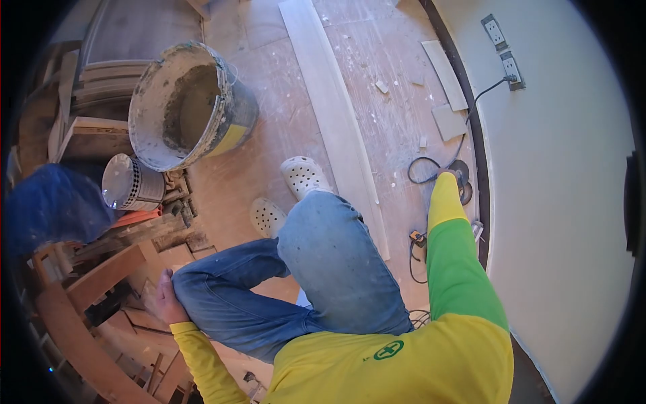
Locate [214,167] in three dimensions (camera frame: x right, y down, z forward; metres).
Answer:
(-0.398, -0.132, 0.675)

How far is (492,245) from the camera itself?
653 mm

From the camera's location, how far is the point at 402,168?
2.205 feet

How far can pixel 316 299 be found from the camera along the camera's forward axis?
0.881 feet

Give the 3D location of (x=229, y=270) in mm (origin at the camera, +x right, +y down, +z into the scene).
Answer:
(-218, 152, 424)

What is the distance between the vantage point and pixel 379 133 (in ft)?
2.12

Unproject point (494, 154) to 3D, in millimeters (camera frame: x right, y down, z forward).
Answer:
(627, -181, 563)

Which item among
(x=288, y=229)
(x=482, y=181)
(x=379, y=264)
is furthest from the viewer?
(x=482, y=181)

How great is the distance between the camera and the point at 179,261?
0.77 meters

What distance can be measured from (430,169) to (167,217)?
3.221 feet

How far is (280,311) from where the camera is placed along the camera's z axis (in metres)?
0.43

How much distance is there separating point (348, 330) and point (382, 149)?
550 millimetres

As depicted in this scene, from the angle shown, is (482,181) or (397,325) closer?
(397,325)

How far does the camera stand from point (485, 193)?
0.63m

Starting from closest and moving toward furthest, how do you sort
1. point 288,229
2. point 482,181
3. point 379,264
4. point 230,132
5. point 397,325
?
1. point 288,229
2. point 379,264
3. point 397,325
4. point 230,132
5. point 482,181

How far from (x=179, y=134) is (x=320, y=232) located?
24.34 inches

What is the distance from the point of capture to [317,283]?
0.23 meters

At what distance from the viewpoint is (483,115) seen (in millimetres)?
531

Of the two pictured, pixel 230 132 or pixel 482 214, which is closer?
pixel 230 132

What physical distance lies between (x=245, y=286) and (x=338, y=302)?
30.9cm

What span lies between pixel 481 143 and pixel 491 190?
180 millimetres

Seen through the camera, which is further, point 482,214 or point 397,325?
point 482,214

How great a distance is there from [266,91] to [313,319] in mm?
685
